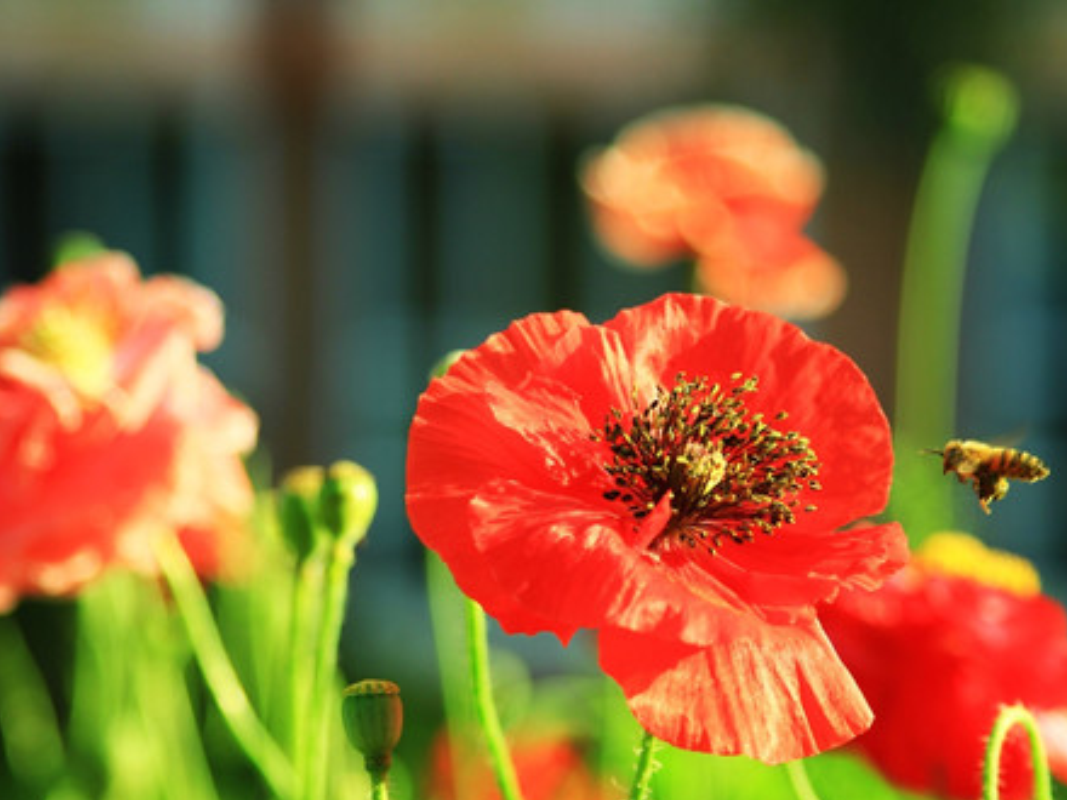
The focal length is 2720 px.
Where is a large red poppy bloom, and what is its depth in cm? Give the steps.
Position in the image: (668, 507)
Edges: (459, 362), (866, 706)
Apparent size = √((866 − 459)² + (706 − 362)²) = 533 px
Real size ≈ 7.2 cm
Distance from the camera = focal length × real size / apparent size = 2720 × 7.2 / 533 = 36.7 cm
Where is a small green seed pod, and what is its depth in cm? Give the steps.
Position in the image: (374, 721)
Edges: (369, 680), (379, 776)
Apparent size = √((379 − 369)² + (776 − 680)²) = 97 px
Real size ≈ 1.3 cm
Distance from the camera = focal length × real size / apparent size = 2720 × 1.3 / 97 = 36.5 cm
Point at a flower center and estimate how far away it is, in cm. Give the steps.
Position in the image: (706, 464)
Edges: (592, 437), (818, 488)
Apparent size = √((818 − 592)² + (488 − 437)²) = 232 px
Real size ≈ 3.3 cm
Distance from the camera = focal length × real size / apparent size = 2720 × 3.3 / 232 = 38.7 cm
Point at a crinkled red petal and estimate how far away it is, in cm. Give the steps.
Position in the image: (740, 692)
Edges: (602, 667), (869, 709)
Apparent size = √((869 − 602)² + (709 − 667)²) = 270 px
Real size ≈ 3.4 cm
Distance from the camera = focal length × real size / apparent size = 2720 × 3.4 / 270 = 34.3 cm
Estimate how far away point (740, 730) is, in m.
0.340
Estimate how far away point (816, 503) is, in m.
0.380
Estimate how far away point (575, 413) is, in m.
0.375
